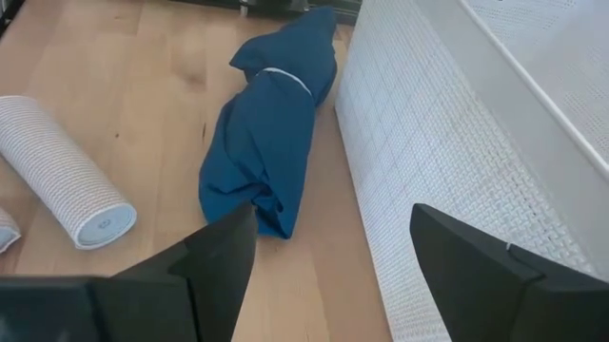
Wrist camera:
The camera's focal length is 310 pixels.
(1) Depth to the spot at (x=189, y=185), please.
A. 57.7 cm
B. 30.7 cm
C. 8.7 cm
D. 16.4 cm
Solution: B
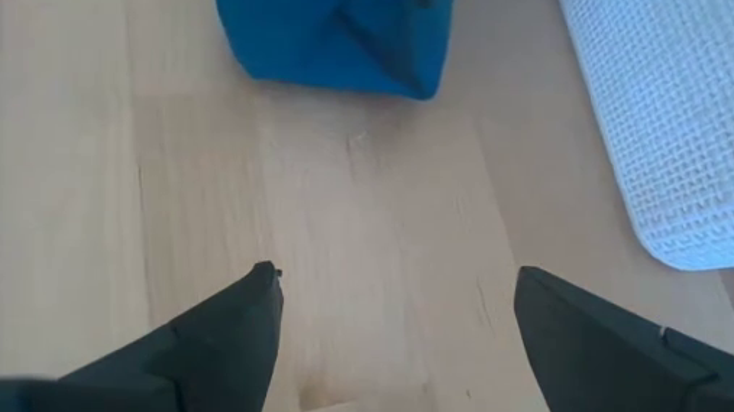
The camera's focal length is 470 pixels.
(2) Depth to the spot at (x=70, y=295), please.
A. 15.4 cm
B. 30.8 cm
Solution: A
